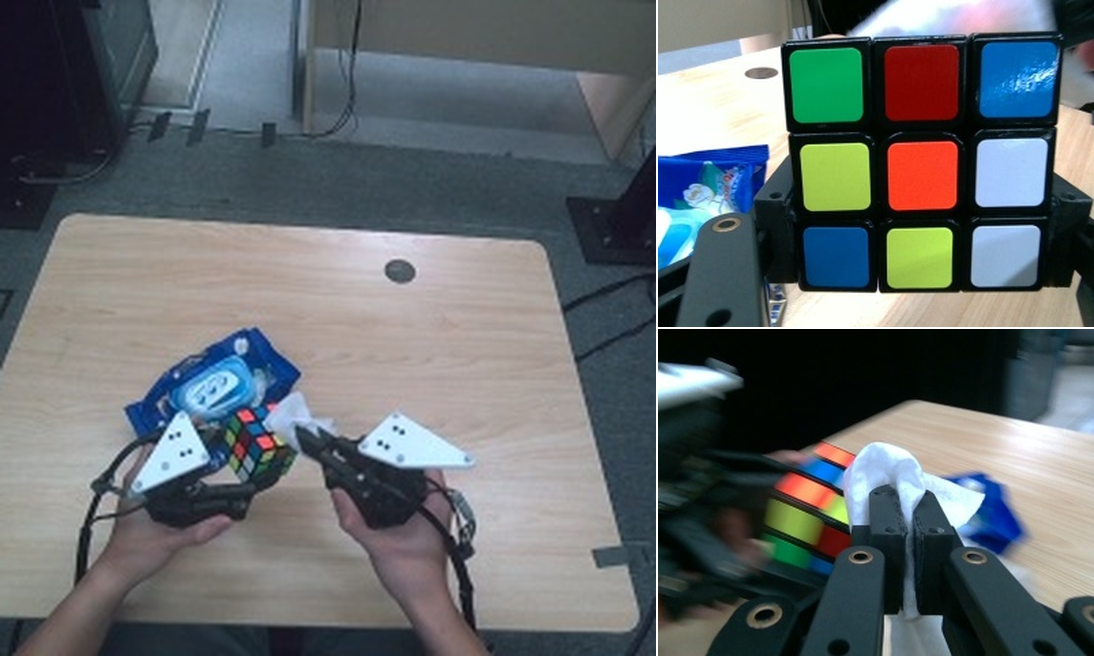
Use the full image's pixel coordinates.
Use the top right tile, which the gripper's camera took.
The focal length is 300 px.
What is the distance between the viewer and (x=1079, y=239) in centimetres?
7.2

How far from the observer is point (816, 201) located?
2.96 inches

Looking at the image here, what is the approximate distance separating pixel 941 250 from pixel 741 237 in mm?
48

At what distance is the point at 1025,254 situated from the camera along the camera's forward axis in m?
0.074

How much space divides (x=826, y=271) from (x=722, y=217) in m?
0.030

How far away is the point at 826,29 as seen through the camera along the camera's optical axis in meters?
1.323

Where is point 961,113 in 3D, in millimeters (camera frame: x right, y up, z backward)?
(19, 11, -67)

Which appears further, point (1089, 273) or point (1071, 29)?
point (1071, 29)

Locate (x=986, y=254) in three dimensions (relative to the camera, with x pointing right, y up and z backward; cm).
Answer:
(2.8, -2.3, -7.5)

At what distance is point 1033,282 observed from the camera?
0.250ft

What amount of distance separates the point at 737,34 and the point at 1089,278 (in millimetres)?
1939

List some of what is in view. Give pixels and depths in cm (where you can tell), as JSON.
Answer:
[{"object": "colourful puzzle cube", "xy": [921, 164], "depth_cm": 7.1}, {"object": "dark round grommet", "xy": [761, 72], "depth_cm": 44.6}, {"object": "blue wet-wipe pack", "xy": [669, 205]}]

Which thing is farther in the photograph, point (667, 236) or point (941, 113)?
point (667, 236)

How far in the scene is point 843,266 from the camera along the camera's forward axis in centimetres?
7.9

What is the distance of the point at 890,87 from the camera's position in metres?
0.067

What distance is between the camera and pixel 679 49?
1449mm

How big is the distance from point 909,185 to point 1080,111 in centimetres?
46.6

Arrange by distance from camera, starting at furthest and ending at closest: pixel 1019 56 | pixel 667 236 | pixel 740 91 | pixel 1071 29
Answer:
pixel 740 91 > pixel 667 236 > pixel 1071 29 > pixel 1019 56
